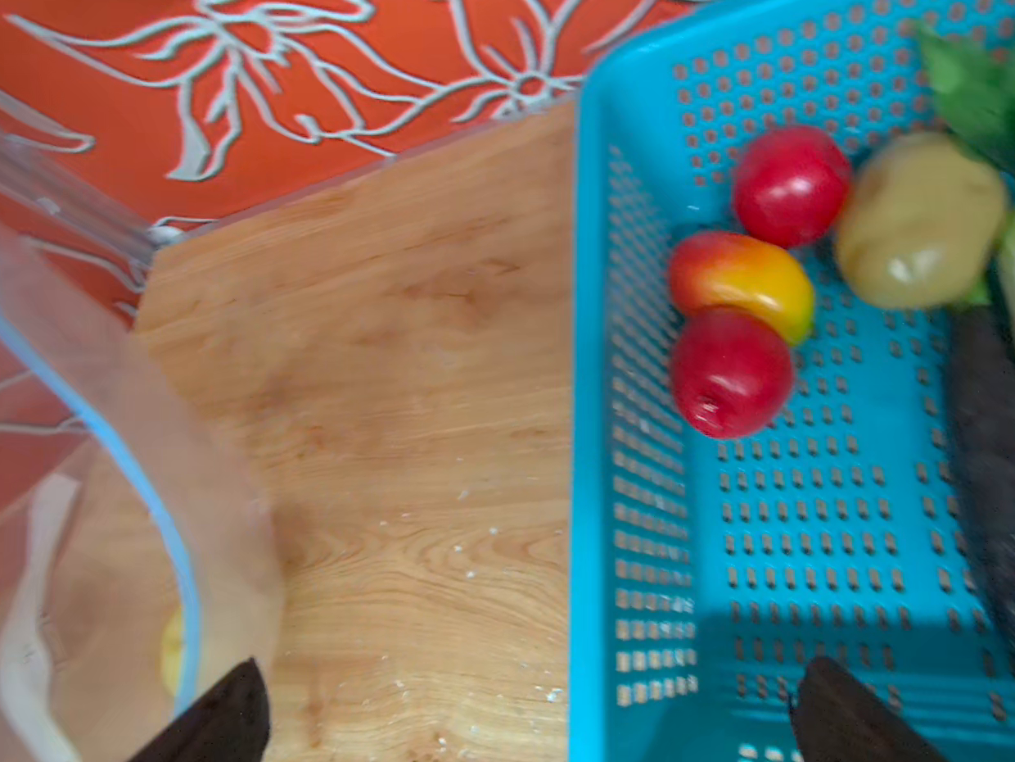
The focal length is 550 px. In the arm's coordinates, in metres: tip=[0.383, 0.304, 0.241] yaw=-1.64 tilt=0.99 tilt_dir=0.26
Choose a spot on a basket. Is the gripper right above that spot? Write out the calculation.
Basket: pixel (618, 373)
Spot straight below the gripper: (725, 661)
Gap right in the image ~ -0.018 m
Gap up in the image ~ 0.113 m
Image right, in the arm's axes = (cos(yaw), sin(yaw)) = (cos(-1.64), sin(-1.64)) = (-0.069, -0.998)
Image up, in the arm's axes = (-sin(yaw), cos(yaw)) = (0.998, -0.069)
Move = gap right * image right + gap up * image up = -0.018 * (-0.069, -0.998) + 0.113 * (0.998, -0.069) = (0.114, 0.010) m
Goal = tip + move = (0.383, 0.304) + (0.114, 0.010) = (0.497, 0.314) m
Distance to move = sqrt(0.114**2 + 0.010**2) = 0.114 m
Lined up (within 0.02 m)? 0.114 >= 0.02, so no
